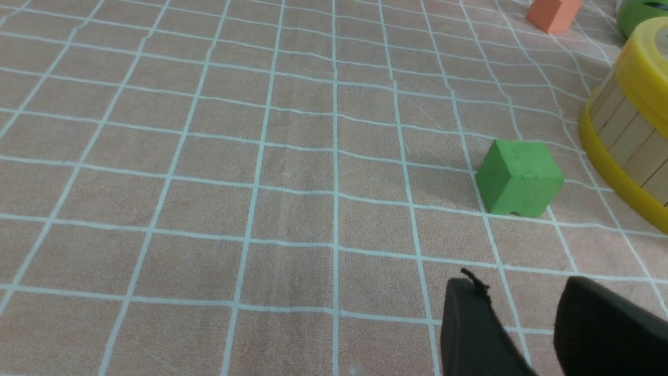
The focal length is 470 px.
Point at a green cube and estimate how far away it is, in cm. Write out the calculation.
Pixel: (519, 177)
Opposite edges: (475, 175), (563, 182)
Span in pixels = sqrt((563 - 475)^2 + (182 - 175)^2) = 88 px
Real span ≈ 5.2 cm
Depth = focal length * real span / span in pixels = 470 * 5.2 / 88 = 27.8 cm
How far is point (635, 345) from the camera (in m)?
0.090
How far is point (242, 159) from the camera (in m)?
0.283
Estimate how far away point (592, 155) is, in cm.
34.1
